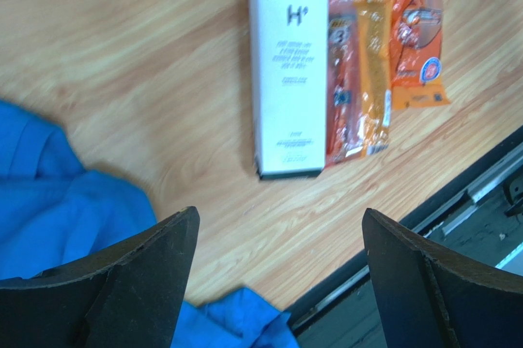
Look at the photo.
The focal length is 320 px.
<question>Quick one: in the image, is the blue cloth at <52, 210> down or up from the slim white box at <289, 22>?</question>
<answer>down</answer>
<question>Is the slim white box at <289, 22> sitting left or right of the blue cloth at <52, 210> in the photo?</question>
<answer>right</answer>
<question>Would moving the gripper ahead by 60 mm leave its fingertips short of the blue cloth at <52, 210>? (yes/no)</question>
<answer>no</answer>
